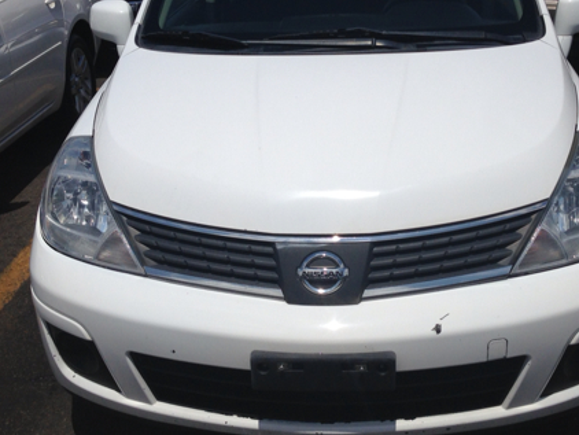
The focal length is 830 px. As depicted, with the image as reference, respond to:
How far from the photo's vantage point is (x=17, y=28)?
188 inches

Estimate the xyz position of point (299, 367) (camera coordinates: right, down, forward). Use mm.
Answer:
(27, 378, 2105)

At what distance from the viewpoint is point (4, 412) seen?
289 centimetres

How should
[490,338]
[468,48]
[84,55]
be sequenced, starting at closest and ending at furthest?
[490,338], [468,48], [84,55]

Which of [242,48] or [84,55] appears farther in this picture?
[84,55]

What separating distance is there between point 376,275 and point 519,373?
0.47 metres

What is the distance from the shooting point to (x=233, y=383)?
221 cm

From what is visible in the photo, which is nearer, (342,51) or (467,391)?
(467,391)

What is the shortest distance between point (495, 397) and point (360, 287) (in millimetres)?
491

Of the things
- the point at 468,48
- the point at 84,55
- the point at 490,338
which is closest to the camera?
the point at 490,338

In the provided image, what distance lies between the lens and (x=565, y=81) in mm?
2723

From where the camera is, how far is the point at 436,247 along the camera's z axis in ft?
7.08

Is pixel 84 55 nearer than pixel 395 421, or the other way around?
pixel 395 421

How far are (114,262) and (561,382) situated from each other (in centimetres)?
127

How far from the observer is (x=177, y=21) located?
3.31 meters

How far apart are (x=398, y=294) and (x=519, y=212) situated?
1.32ft

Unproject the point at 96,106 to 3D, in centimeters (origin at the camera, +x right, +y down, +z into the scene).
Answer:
(-67, -39, 289)

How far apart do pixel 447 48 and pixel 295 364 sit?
4.57 ft

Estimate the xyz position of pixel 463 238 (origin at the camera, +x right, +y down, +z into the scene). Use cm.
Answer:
(46, 5, 216)

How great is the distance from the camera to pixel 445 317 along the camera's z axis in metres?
2.09

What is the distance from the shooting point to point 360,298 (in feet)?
6.99

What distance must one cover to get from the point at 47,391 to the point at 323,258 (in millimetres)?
1386

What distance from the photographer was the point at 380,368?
2101mm
